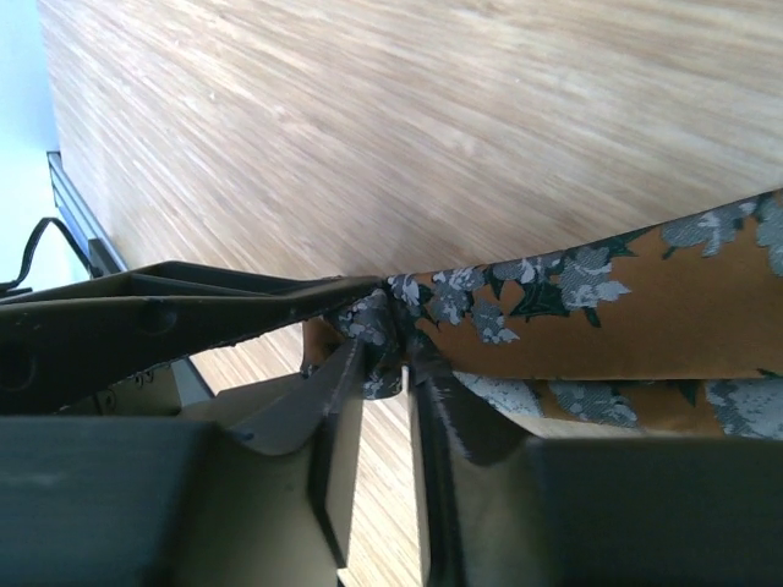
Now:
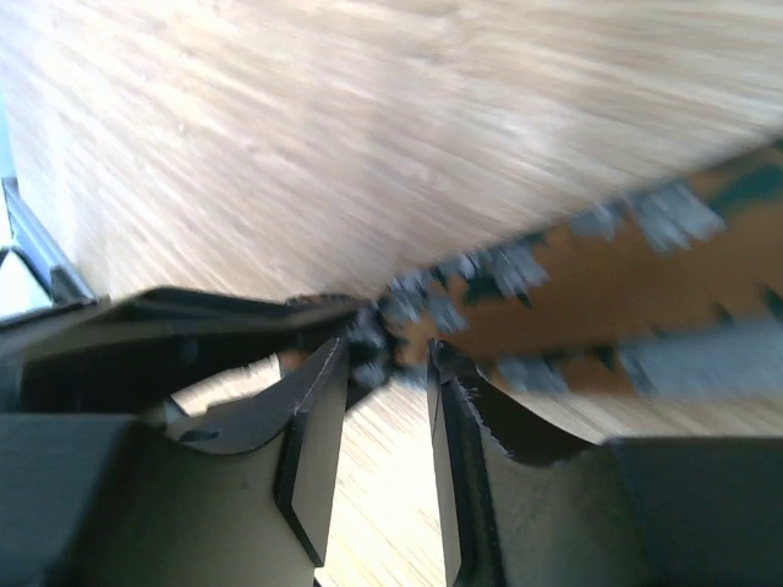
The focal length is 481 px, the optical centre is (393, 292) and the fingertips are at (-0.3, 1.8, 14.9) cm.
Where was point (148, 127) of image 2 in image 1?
[180, 96]
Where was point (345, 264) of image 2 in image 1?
[377, 245]
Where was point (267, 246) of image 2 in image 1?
[296, 222]
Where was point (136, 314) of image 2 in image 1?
[135, 287]
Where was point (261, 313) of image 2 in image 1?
[265, 290]
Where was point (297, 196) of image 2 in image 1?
[329, 169]
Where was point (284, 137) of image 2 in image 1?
[316, 105]
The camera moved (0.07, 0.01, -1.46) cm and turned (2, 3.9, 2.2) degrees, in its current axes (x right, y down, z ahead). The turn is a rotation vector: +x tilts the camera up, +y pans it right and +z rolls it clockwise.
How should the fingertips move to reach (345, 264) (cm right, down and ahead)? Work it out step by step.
In image 1: (377, 245)
Lens distortion: small
Corrected for the turn = (377, 245) rotated by (-2, -3.9, -2.2) degrees = (343, 263)
Shift in x = 343 - 345 = -2 px, too small to triangulate
Estimated depth ≈ 18.8 cm
Right of the camera = (x - centre x) * depth / focal length = (345 - 393) * 18.8 / 481 = -1.9 cm
Down from the camera = (y - centre y) * depth / focal length = (264 - 292) * 18.8 / 481 = -1.1 cm
From the fingertips = (right, down, depth) - fingertips = (-1.9, -1.1, 18.8) - (-0.3, 1.8, 14.9) = (-1.6, -2.9, 3.9) cm
Between the fingers? no
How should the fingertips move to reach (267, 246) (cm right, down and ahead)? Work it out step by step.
In image 1: (296, 222)
Lens distortion: small
Corrected for the turn = (296, 222) rotated by (-2, -3.9, -2.2) degrees = (260, 243)
Shift in x = 260 - 267 = -7 px, too small to triangulate
Estimated depth ≈ 22.2 cm
Right of the camera = (x - centre x) * depth / focal length = (267 - 393) * 22.2 / 481 = -5.8 cm
Down from the camera = (y - centre y) * depth / focal length = (246 - 292) * 22.2 / 481 = -2.1 cm
From the fingertips = (right, down, depth) - fingertips = (-5.8, -2.1, 22.2) - (-0.3, 1.8, 14.9) = (-5.5, -3.9, 7.3) cm
Between the fingers? no
